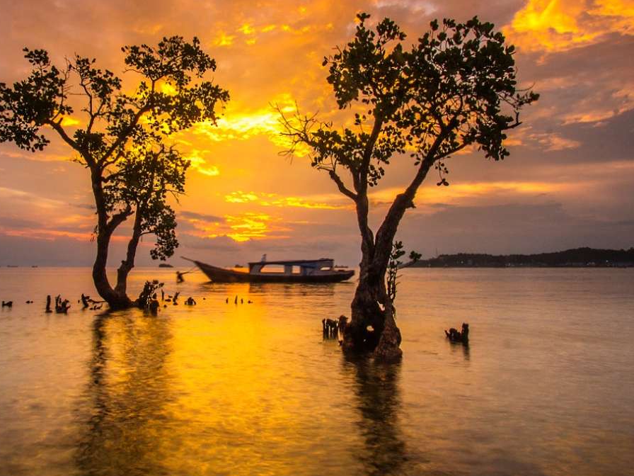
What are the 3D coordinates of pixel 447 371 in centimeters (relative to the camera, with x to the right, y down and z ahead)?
(427, 440, 1862)

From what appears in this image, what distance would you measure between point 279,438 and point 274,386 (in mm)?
5097

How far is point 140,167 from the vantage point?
31281mm

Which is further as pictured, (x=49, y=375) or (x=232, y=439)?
(x=49, y=375)

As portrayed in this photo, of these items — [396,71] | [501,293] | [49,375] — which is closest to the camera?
[49,375]

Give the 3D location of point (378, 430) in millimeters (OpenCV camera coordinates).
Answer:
(1232, 3927, 11415)

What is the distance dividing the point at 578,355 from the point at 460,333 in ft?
16.6

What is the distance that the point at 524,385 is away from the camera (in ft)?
55.0

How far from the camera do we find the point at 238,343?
24.7 m

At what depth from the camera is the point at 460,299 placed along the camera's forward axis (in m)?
66.0

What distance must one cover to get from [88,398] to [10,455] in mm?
4495

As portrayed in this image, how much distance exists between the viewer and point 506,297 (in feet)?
234

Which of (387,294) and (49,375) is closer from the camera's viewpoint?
(49,375)

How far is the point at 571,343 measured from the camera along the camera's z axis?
2739cm

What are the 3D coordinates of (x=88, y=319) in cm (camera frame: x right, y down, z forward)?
(-1410, 504, 3217)

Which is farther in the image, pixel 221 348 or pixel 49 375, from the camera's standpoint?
pixel 221 348

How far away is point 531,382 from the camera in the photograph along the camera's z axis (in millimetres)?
17219

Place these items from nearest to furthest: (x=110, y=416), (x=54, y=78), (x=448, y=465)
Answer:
1. (x=448, y=465)
2. (x=110, y=416)
3. (x=54, y=78)

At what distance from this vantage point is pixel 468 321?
39.1 meters

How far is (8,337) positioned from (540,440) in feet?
75.1

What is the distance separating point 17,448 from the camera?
363 inches

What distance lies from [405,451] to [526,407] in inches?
204

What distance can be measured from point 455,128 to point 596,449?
12.2 meters
